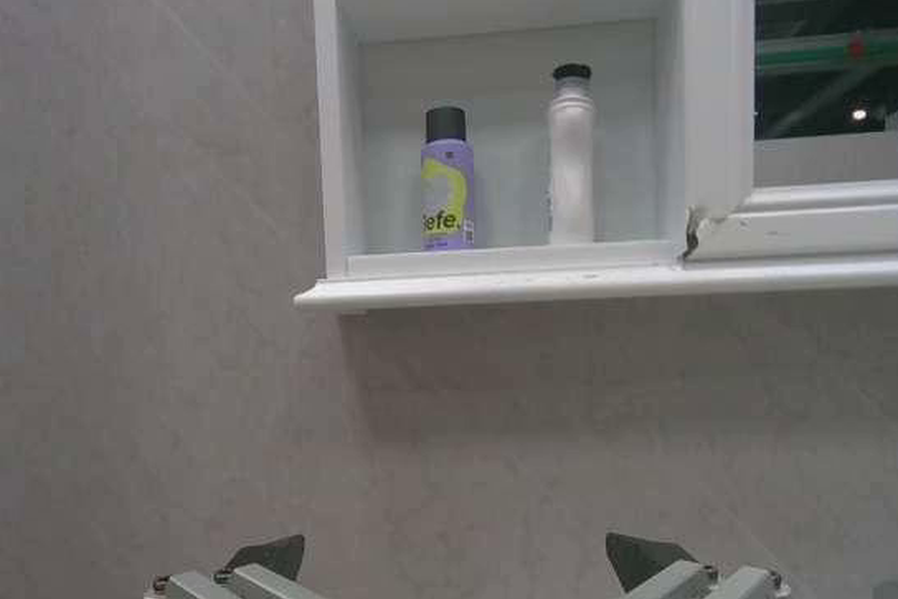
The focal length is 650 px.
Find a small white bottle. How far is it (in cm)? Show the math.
Location: (573, 113)
Endpoints: (550, 154), (591, 154)
Size in pixels = 591 − 550 = 41 px
True size ≈ 3.2 cm
Depth = focal length × true size ÷ size in pixels = 650 × 3.2 ÷ 41 = 50.7 cm
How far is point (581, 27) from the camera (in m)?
0.56
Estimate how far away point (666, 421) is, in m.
0.59
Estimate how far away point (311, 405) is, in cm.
62.5
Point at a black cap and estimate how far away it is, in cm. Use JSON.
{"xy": [444, 121], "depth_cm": 52.3}
